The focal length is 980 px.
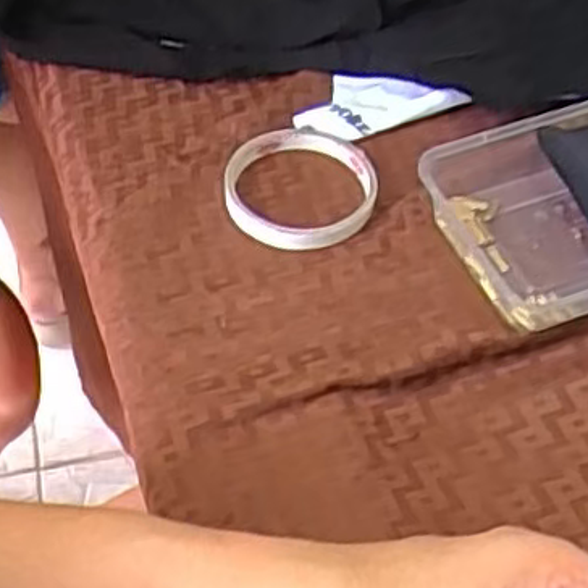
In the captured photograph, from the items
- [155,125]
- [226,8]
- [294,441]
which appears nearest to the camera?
[294,441]

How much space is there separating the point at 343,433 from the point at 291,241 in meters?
0.114

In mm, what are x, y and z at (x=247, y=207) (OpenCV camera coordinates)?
(-25, -47, 535)

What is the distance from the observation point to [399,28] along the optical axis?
620mm

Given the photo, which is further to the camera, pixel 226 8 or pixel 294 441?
pixel 226 8

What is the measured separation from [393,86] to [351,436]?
24.0 centimetres

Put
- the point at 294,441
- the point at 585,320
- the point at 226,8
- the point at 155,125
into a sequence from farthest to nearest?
the point at 226,8 → the point at 155,125 → the point at 585,320 → the point at 294,441

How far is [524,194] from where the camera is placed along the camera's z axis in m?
0.563

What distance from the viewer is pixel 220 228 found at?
1.761 ft

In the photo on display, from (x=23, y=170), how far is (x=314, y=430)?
68.9 centimetres

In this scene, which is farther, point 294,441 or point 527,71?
point 527,71

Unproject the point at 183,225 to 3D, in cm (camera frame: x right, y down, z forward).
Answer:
(-6.1, -3.8, 53.5)

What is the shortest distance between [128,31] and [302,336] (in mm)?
248

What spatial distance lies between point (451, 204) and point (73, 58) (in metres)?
0.260

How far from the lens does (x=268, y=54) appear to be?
24.73 inches

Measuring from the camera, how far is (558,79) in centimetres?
59.7

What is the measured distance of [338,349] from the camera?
0.487 metres

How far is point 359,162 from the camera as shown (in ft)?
1.869

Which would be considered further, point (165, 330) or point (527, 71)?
point (527, 71)

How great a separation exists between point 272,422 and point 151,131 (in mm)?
208

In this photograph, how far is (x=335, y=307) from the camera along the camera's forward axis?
19.99 inches

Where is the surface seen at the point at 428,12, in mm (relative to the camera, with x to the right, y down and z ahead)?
(84, -176, 617)

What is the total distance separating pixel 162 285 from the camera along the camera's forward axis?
0.510 m
